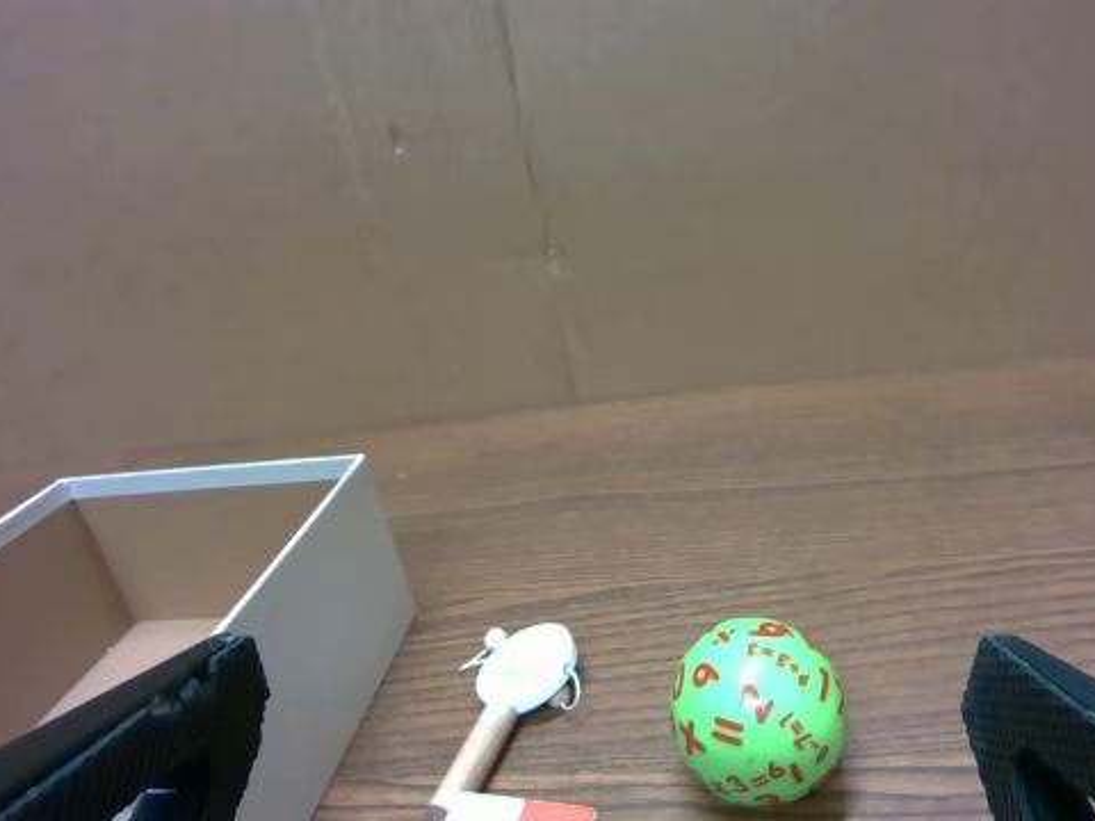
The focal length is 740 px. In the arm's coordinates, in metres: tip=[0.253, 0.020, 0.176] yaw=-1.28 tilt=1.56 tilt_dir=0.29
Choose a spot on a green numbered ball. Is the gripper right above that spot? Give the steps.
Green numbered ball: at (756, 687)
Going straight down, the gripper lands: below the picture
Error right in the picture ~ 0.032 m
Error up in the picture ~ 0.119 m
Picture right, in the arm's axes = (cos(yaw), sin(yaw)) = (cos(-1.28), sin(-1.28)) = (0.287, -0.958)
Picture up, in the arm's axes = (-sin(yaw), cos(yaw)) = (0.958, 0.287)
Move = error right * picture right + error up * picture up = 0.032 * (0.287, -0.958) + 0.119 * (0.958, 0.287) = (0.123, 0.003) m
Goal = tip + move = (0.253, 0.020) + (0.123, 0.003) = (0.376, 0.023) m
Length of the move = sqrt(0.123**2 + 0.003**2) = 0.123 m
Lined up (within 0.02 m)? 0.123 >= 0.02, so no
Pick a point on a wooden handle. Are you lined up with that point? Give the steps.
Wooden handle: at (491, 728)
Going straight down, the gripper lands: below the picture
Error right in the picture ~ -0.077 m
Error up in the picture ~ 0.157 m
Picture right, in the arm's axes = (cos(yaw), sin(yaw)) = (cos(-1.28), sin(-1.28)) = (0.287, -0.958)
Picture up, in the arm's axes = (-sin(yaw), cos(yaw)) = (0.958, 0.287)
Move = error right * picture right + error up * picture up = -0.077 * (0.287, -0.958) + 0.157 * (0.958, 0.287) = (0.128, 0.119) m
Goal = tip + move = (0.253, 0.020) + (0.128, 0.119) = (0.381, 0.139) m
Length of the move = sqrt(0.128**2 + 0.119**2) = 0.175 m
Lined up (within 0.02 m)? 0.175 >= 0.02, so no
